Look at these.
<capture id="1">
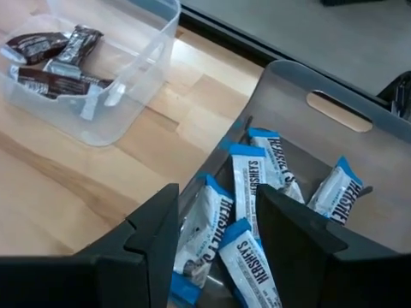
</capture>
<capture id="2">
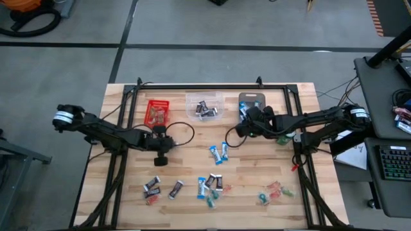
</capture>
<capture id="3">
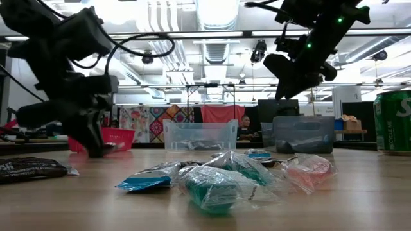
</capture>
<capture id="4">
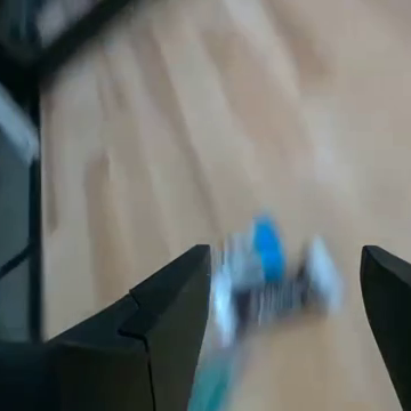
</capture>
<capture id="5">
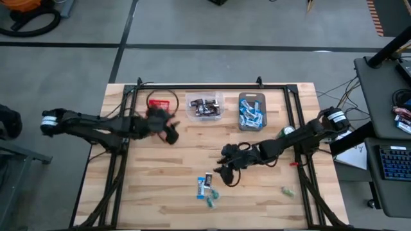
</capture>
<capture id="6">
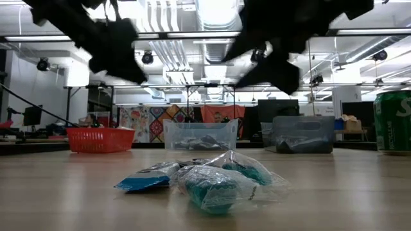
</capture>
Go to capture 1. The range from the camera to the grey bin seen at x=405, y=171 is 22.3 cm.
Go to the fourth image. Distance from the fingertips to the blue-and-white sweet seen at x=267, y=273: 12.2 cm.
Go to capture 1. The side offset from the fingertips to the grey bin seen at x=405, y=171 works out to 15.7 cm right.
